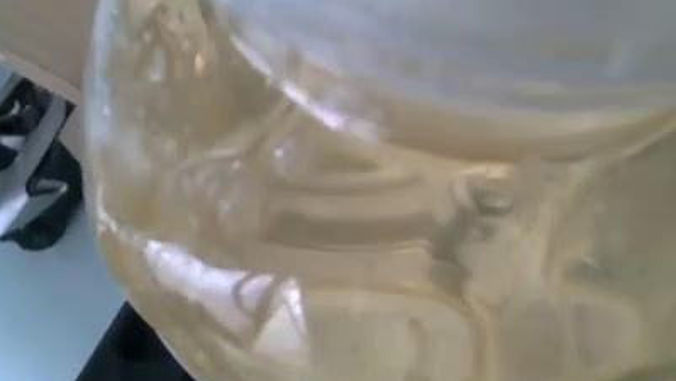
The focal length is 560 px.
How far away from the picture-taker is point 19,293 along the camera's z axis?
1.593 metres

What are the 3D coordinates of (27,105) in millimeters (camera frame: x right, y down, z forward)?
(-892, -244, 1583)

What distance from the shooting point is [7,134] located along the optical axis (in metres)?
1.562

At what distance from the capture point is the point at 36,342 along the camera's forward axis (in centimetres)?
147.5

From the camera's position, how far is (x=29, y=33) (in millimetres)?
640

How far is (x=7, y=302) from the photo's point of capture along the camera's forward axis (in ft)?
5.262

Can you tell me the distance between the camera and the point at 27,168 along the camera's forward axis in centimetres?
150.3

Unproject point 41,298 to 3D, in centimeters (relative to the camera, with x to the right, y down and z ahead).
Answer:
(-84.1, 30.8, 153.7)

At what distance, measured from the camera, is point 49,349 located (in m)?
1.441

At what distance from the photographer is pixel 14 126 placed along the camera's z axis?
1.578 m

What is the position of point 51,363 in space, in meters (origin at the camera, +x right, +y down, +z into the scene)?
(-0.754, 0.455, 1.418)

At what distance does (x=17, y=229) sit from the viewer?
1563 millimetres
